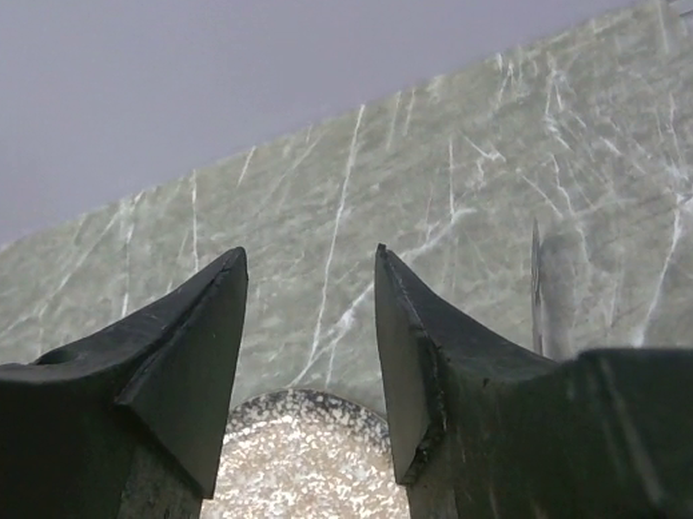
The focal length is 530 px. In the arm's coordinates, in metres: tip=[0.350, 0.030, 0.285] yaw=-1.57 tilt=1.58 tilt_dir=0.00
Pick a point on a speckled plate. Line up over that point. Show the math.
Speckled plate: pixel (306, 452)
Going straight down, the gripper lands at: (509, 473)
Error right in the image ~ -0.144 m
Error up in the image ~ 0.025 m
Image right, in the arm's axes = (cos(yaw), sin(yaw)) = (cos(-1.57), sin(-1.57)) = (0.001, -1.000)
Image up, in the arm's axes = (-sin(yaw), cos(yaw)) = (1.000, 0.001)
Move = error right * image right + error up * image up = -0.144 * (0.001, -1.000) + 0.025 * (1.000, 0.001) = (0.025, 0.144) m
Target = tip + move = (0.350, 0.030) + (0.025, 0.144) = (0.375, 0.174) m
Distance to move = sqrt(0.025**2 + 0.144**2) = 0.146 m
Lined up already (within 0.02 m)? 0.146 >= 0.02, so no
